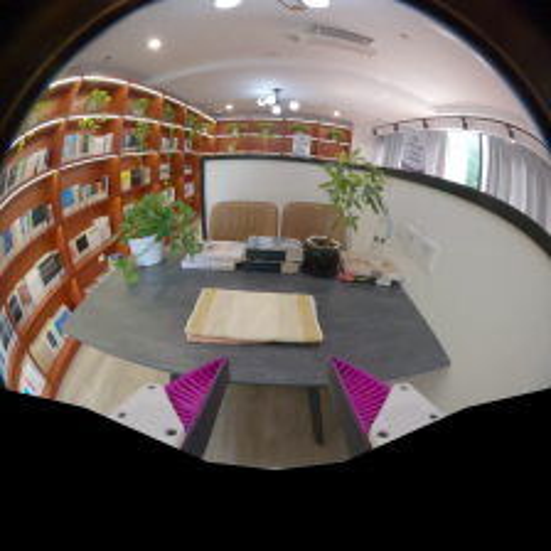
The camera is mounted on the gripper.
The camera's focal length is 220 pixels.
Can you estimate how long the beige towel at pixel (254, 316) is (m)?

~0.330 m

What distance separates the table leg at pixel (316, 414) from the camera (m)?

~0.755 m

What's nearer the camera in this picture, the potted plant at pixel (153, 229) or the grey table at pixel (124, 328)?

The grey table

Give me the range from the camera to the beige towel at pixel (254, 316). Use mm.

~549 mm

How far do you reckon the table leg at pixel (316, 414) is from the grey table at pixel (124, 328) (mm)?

~787 mm

